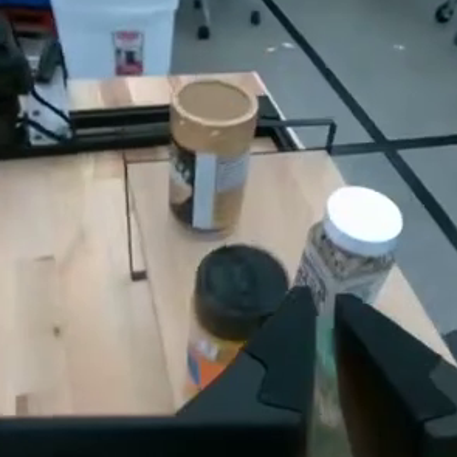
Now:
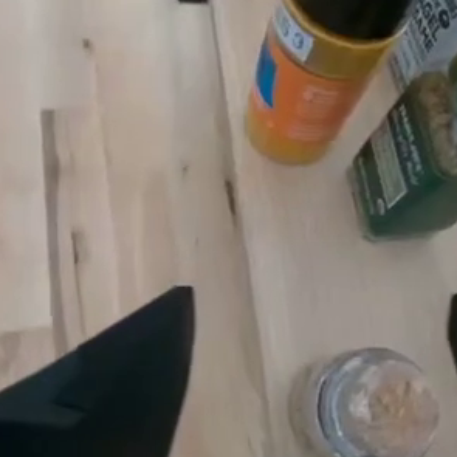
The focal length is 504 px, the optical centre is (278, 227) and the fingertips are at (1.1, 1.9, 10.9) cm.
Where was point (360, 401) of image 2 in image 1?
out of view
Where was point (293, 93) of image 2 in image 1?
[211, 376]
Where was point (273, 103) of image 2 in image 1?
[200, 384]
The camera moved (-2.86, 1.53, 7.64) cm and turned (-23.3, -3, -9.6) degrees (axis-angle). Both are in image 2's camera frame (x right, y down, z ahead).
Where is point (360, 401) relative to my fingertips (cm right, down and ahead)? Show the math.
Same point in image 1: out of view, so can't triangulate
Estimated depth ≈ 15.7 cm
Right of the camera = (x − centre x) × depth ÷ focal length = (360 − 278) × 15.7 ÷ 504 = 2.6 cm
Down from the camera = (y − centre y) × depth ÷ focal length = (401 − 227) × 15.7 ÷ 504 = 5.4 cm
Offset = (right, down, depth) − fingertips = (2.6, 5.4, 15.7) − (1.1, 1.9, 10.9) = (1.5, 3.5, 4.8) cm
Between the fingers? no
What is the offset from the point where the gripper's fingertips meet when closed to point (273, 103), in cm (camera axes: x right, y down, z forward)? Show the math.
Same point in image 1: (200, 384)
Lens distortion: small
With the camera's turn undone = (200, 384) rotated by (23.3, 3, 9.6) degrees = (222, 162)
Parallax in y = 162 − 103 = 59 px
Pixels from centre = 162 − 227 = -65 px
Depth = (focal length × move down − pixels from centre × move ahead) ÷ parallax = (504 × 1.53 − (-65) × 7.64) ÷ 59 = (771.12 − (-496.6)) ÷ 59 = 1267.72 ÷ 59 = 21.5 cm
Right of the camera = (x − centre x) × depth ÷ focal length = (273 − 278) × 21.5 ÷ 504 = -0.2 cm
Down from the camera = (y − centre y) × depth ÷ focal length = (103 − 227) × 21.5 ÷ 504 = -5.3 cm
Offset = (right, down, depth) − fingertips = (-0.2, -5.3, 21.5) − (1.1, 1.9, 10.9) = (-1.3, -7.2, 10.6) cm
Between the fingers? no
